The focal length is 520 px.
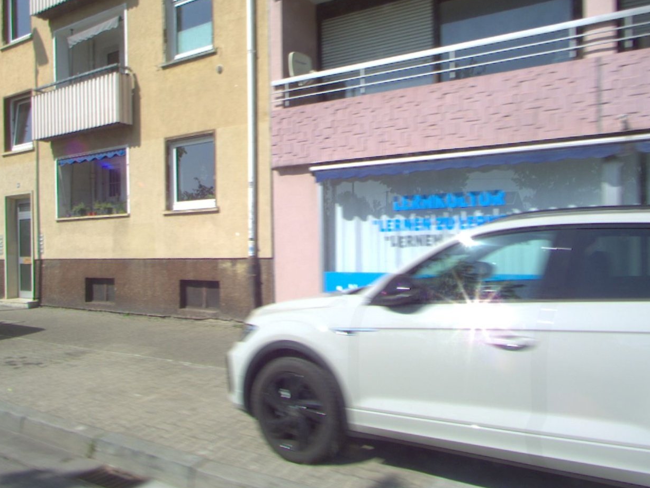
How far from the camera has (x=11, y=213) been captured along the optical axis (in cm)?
1303

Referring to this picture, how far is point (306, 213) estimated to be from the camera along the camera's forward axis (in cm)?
853

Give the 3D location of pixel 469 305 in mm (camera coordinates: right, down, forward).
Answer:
(791, 323, 2880)

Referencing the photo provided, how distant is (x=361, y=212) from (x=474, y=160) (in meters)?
2.01

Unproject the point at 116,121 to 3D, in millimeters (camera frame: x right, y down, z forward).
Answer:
(-4156, -2338, 10220)

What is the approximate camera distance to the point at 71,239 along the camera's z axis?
11638mm

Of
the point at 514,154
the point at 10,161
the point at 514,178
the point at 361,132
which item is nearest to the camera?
the point at 514,154

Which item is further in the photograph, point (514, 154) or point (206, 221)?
point (206, 221)

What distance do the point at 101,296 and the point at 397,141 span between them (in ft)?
24.7

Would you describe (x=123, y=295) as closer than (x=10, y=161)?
Yes

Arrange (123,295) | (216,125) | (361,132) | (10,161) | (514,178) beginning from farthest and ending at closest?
(10,161)
(123,295)
(216,125)
(361,132)
(514,178)

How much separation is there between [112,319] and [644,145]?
906cm

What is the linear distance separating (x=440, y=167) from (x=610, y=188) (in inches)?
83.6

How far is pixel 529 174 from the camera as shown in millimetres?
7133

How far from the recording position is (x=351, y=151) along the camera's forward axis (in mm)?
7970

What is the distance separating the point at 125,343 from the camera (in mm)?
7585

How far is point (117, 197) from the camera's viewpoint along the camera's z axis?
1282 centimetres

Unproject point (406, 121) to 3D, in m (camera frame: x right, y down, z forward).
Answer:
(1.18, -1.69, 7.55)

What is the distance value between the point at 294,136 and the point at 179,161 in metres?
2.93

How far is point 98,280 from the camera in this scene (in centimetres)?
1144

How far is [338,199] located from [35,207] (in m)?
8.19

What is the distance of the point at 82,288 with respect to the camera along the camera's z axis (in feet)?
37.5

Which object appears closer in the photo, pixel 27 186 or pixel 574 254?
pixel 574 254
